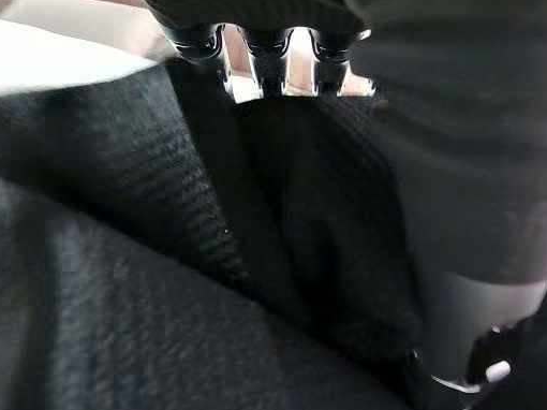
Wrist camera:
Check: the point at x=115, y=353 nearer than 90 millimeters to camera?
yep
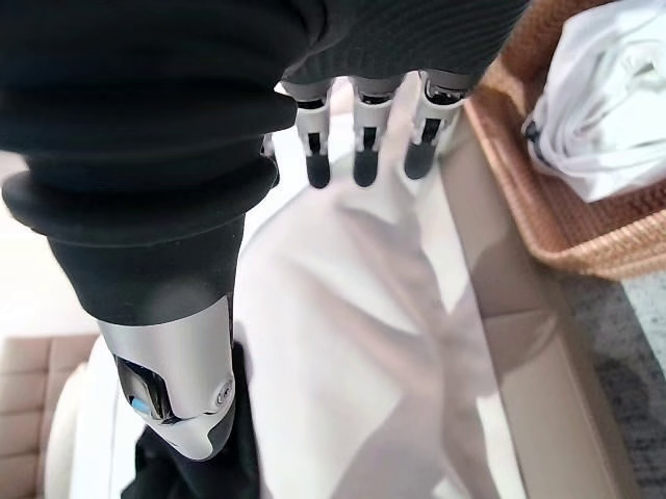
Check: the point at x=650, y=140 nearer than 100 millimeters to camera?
nope
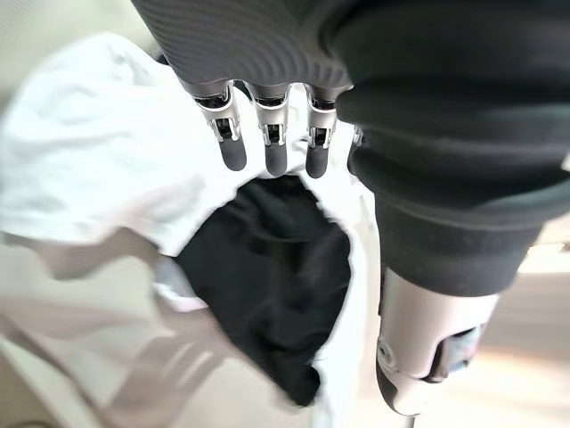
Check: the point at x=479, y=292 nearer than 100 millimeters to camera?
yep
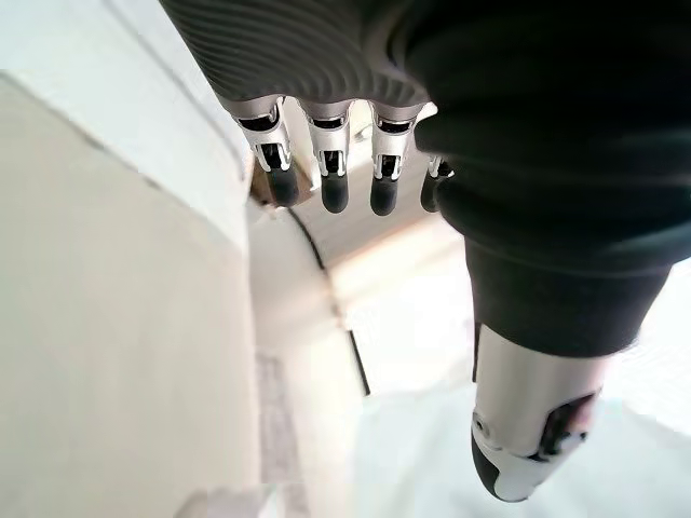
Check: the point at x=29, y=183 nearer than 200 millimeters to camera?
nope
